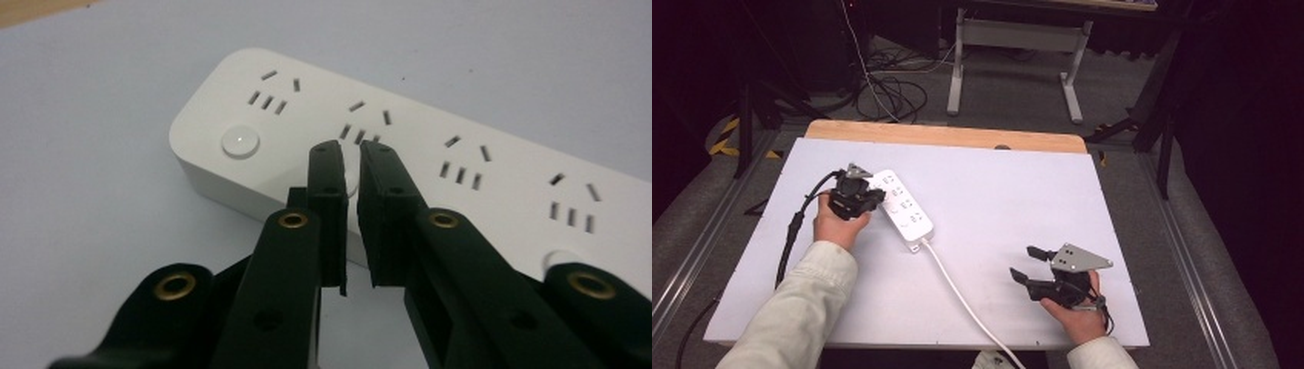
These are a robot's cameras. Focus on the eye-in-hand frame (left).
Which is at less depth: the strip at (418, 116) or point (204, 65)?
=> The strip at (418, 116)
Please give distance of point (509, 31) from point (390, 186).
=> 197 millimetres
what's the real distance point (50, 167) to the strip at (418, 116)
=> 178 millimetres
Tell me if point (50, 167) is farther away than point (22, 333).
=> Yep
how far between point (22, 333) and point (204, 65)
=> 152 millimetres
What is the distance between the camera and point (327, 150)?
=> 102 millimetres
